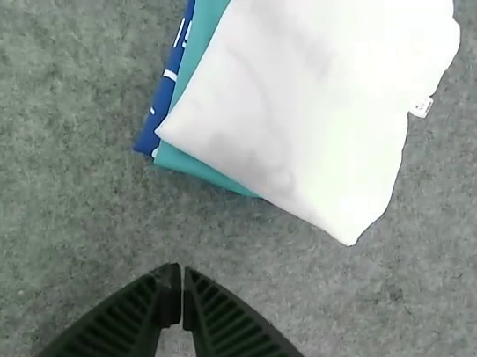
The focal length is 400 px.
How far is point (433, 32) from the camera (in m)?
0.241
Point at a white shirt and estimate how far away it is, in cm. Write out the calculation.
Position in the image: (314, 105)
Edges: (220, 22), (406, 127)
Apparent size = √((406 − 220)² + (127 − 22)²) = 214 px
Physical size ≈ 13.0 cm
Depth = focal length × physical size / apparent size = 400 × 13.0 / 214 = 24.3 cm
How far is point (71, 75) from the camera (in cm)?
25.2
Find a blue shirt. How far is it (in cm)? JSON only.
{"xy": [168, 97], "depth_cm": 24.8}
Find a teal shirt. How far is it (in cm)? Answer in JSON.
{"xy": [199, 165], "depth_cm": 24.3}
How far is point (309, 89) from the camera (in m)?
0.234
